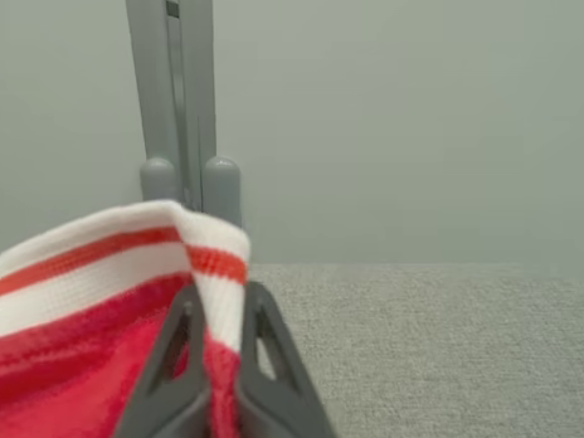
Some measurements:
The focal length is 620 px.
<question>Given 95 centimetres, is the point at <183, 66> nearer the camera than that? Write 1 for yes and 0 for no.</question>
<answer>1</answer>
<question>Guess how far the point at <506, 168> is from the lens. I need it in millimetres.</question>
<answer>683</answer>
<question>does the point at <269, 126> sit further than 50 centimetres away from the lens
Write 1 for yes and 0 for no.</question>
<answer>1</answer>
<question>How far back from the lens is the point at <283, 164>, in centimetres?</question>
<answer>67.1</answer>
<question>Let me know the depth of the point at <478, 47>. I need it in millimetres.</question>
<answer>606</answer>
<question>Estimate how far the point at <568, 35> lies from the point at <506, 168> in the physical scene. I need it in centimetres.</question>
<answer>14.0</answer>
